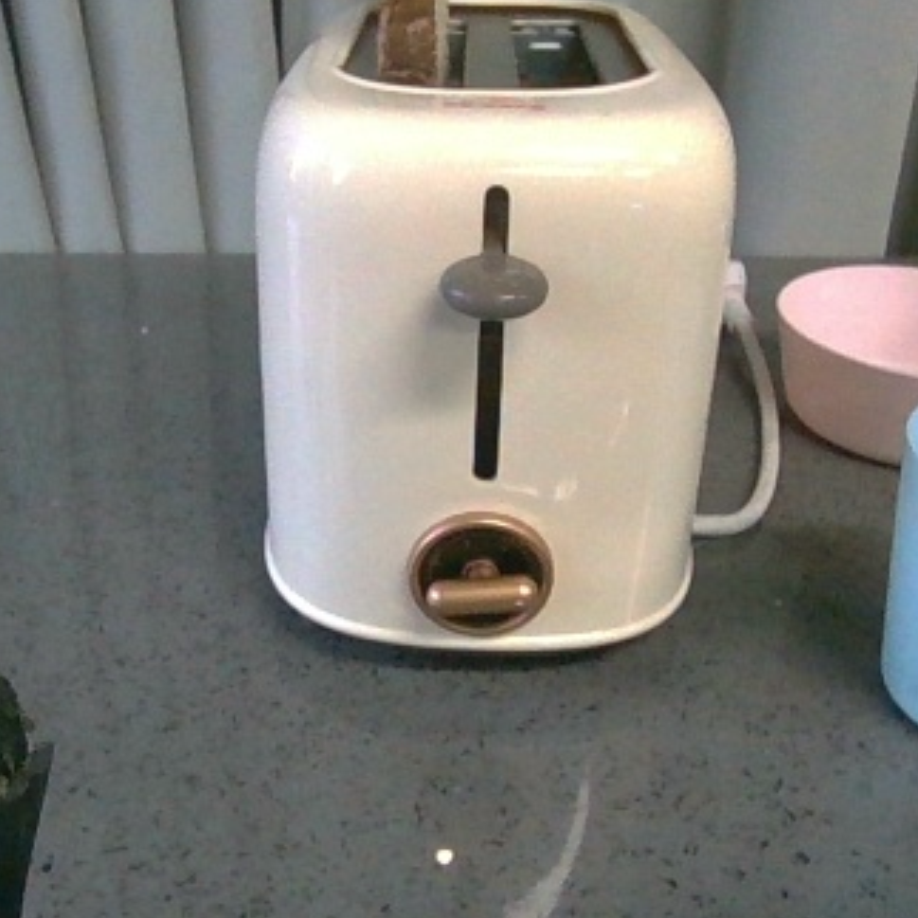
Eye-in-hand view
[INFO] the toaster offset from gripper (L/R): Right 1.9 cm.
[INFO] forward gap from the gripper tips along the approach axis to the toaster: 17.7 cm.
